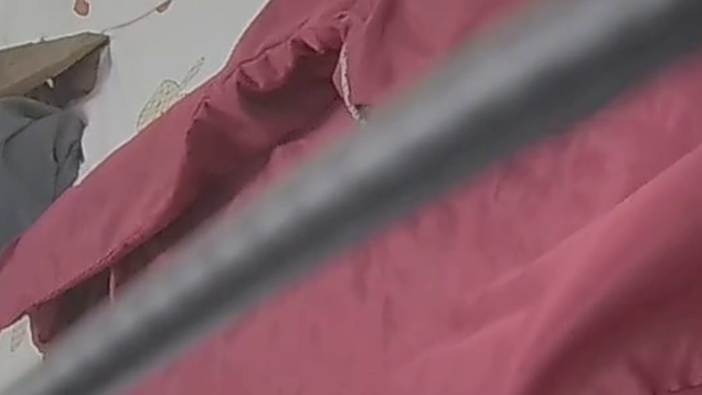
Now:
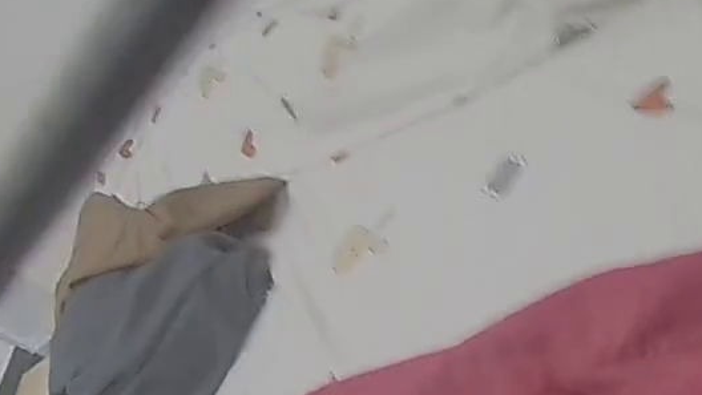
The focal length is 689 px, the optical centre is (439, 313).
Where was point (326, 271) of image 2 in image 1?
[133, 135]
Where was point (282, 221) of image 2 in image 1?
[101, 83]
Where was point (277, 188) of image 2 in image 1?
[98, 45]
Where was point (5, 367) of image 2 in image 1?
out of view
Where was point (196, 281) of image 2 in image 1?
out of view
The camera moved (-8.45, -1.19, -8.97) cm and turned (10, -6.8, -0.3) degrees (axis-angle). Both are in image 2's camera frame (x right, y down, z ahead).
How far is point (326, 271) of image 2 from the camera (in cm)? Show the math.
Same point in image 1: (133, 135)
Lens distortion: too large to triangulate
Depth by eye ≈ 71.3 cm
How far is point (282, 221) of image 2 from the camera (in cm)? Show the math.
Same point in image 1: (101, 83)
Lens distortion: too large to triangulate
Depth by eye ≈ 84.3 cm
